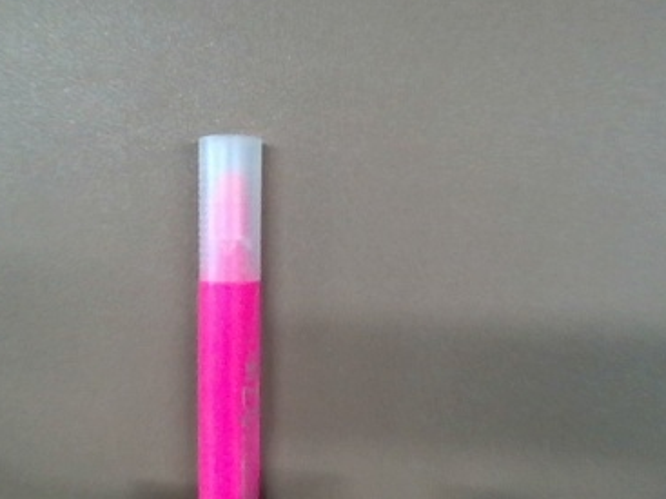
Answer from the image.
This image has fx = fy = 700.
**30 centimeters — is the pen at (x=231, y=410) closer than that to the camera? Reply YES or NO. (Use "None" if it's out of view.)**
YES.

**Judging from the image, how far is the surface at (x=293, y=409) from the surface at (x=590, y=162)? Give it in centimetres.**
9.8 centimeters.

